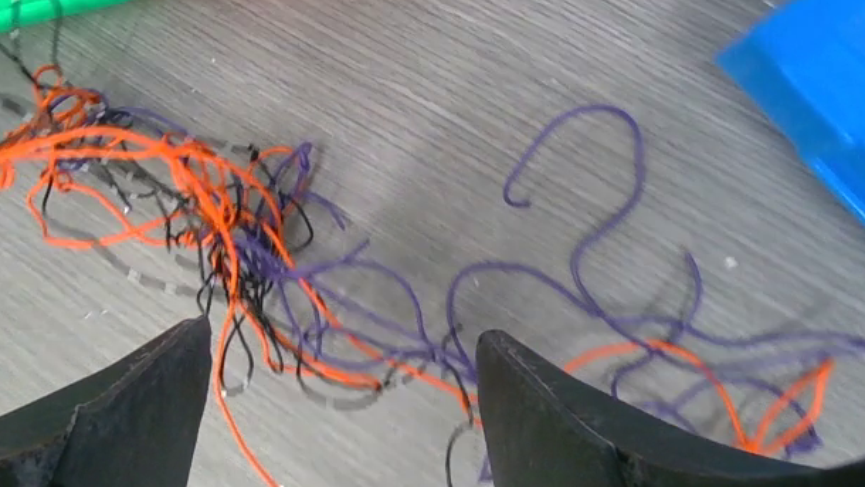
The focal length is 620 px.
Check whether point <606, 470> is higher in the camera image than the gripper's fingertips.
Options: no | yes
no
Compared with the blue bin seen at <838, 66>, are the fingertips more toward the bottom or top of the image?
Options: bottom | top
bottom
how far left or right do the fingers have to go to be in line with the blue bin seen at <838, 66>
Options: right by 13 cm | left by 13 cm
right by 13 cm
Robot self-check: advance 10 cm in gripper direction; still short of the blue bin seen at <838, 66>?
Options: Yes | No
No
